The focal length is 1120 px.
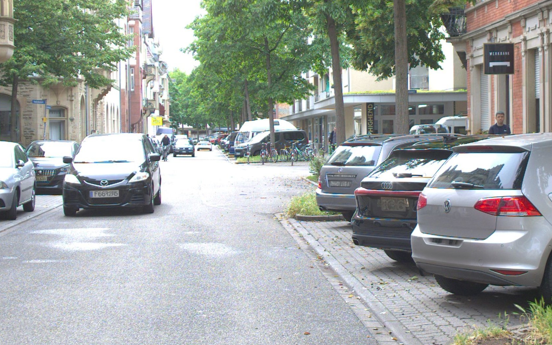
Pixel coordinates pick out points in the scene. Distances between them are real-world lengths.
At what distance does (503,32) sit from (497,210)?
2357 centimetres

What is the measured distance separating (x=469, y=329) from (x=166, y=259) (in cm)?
635

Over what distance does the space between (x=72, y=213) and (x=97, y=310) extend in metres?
13.1

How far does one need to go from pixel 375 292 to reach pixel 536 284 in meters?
2.39

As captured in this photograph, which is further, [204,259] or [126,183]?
[126,183]

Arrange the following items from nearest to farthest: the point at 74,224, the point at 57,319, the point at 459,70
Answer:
1. the point at 57,319
2. the point at 74,224
3. the point at 459,70

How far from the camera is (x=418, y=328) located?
29.0 ft

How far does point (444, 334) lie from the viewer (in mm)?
8595

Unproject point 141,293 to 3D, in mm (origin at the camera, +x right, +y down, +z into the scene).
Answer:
(-1329, 1189, 11108)

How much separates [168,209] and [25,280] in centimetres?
1096

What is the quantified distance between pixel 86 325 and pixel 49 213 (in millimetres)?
13704

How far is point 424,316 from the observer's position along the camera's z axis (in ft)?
30.7

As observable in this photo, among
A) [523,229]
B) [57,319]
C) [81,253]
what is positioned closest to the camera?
[523,229]

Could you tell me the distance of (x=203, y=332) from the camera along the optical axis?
8868 millimetres

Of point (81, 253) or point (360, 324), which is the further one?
point (81, 253)

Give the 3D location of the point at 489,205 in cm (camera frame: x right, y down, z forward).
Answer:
(172, 27, 904)

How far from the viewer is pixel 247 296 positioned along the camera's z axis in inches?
424

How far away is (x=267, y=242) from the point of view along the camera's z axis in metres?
16.0

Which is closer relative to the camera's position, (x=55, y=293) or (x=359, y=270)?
(x=55, y=293)

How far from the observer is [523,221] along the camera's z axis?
28.8 ft

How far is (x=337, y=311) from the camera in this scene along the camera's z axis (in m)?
9.84

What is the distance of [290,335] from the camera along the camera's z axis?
8744 millimetres

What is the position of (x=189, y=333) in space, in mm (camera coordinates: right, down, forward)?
(-683, 1262, 8870)
